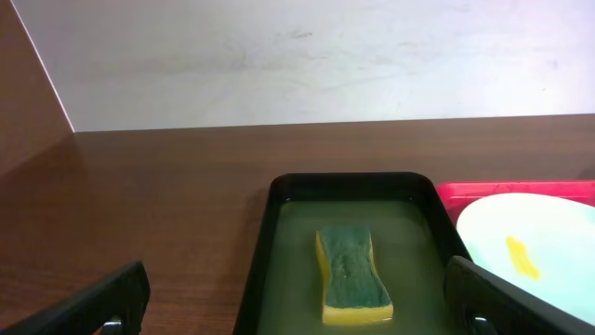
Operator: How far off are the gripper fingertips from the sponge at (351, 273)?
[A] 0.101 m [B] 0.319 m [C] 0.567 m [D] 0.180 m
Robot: [D]
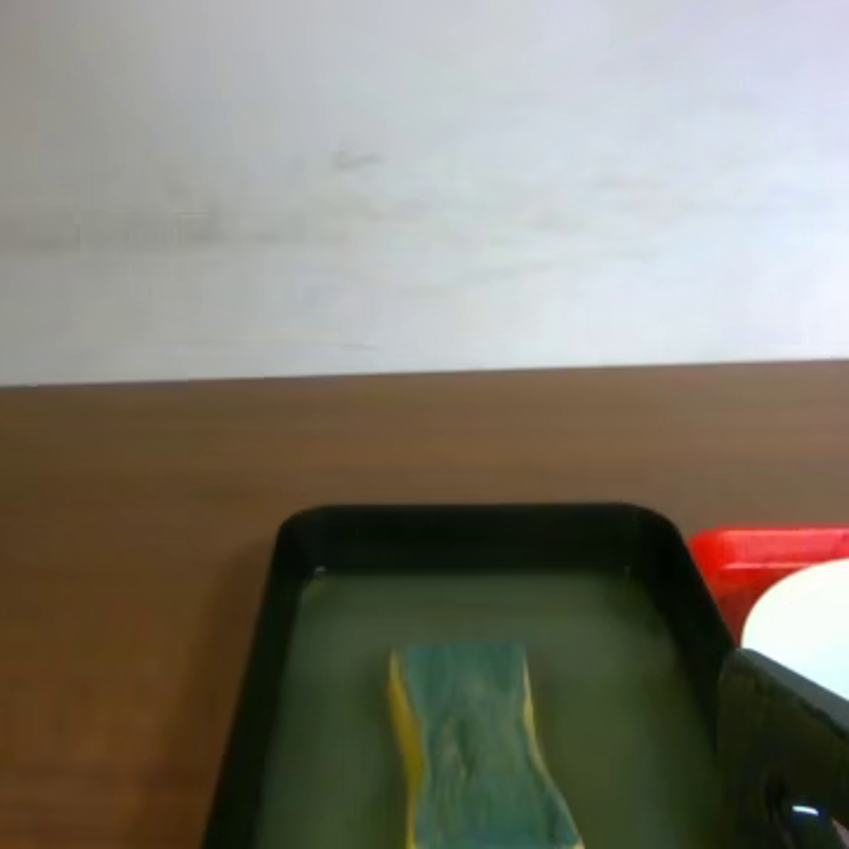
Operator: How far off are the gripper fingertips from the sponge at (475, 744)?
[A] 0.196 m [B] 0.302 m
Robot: [A]
